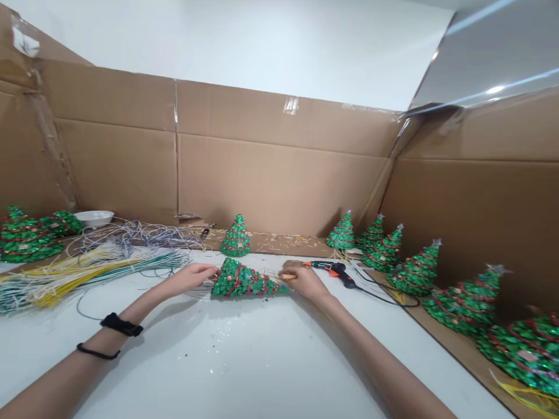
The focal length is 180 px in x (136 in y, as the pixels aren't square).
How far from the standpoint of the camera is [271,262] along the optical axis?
1.868 feet

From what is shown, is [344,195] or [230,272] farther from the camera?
[344,195]

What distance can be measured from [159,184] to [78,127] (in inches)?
11.50

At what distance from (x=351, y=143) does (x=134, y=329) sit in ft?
2.57

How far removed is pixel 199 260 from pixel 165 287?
0.24 metres

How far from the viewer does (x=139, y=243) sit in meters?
0.53

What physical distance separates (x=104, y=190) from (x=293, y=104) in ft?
2.43

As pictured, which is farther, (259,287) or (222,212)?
(222,212)

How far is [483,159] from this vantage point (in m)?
0.52

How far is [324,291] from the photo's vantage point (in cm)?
38.1

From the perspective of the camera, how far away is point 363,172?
71.3 cm

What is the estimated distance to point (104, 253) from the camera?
16.93 inches

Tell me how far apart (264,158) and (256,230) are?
381 mm

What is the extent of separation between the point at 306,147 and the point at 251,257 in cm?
50.7

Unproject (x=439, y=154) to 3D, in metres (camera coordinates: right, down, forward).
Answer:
(0.434, -0.201, 0.572)

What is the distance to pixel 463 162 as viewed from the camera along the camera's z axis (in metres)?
0.54

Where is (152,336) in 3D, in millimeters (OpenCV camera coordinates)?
(-211, 281, 282)

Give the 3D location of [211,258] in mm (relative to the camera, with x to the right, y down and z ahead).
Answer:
(-201, 191, 520)

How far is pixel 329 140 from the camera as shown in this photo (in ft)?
2.06

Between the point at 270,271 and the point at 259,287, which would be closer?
the point at 259,287

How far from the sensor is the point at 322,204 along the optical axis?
76.0 cm
